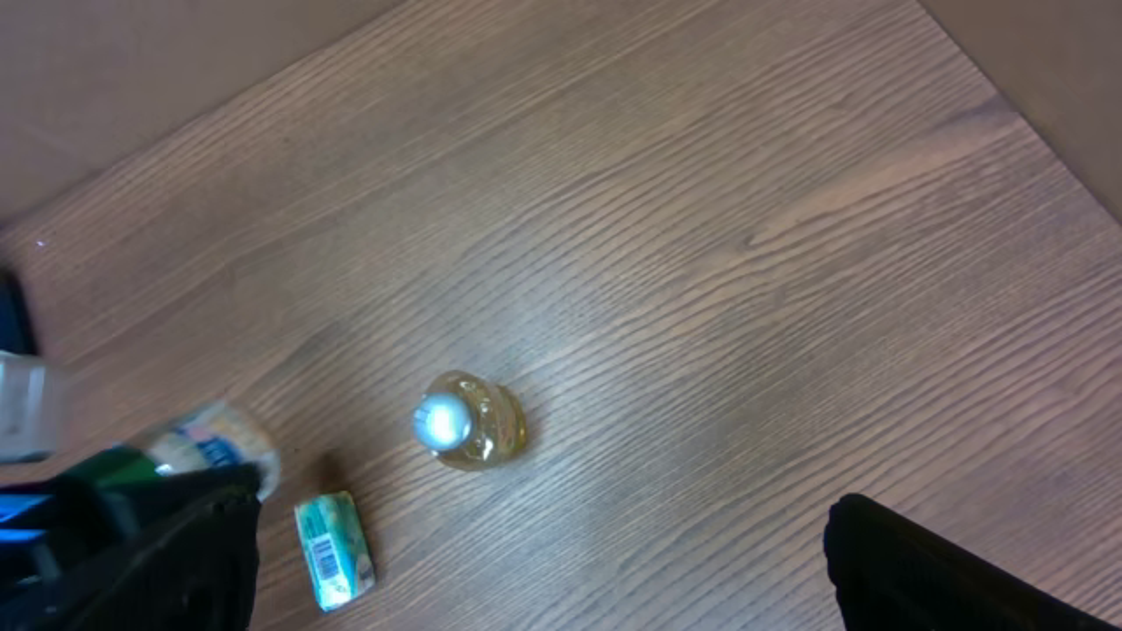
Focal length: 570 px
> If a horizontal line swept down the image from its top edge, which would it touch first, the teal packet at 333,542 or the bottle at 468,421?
the bottle
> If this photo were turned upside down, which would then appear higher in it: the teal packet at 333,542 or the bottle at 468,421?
the teal packet
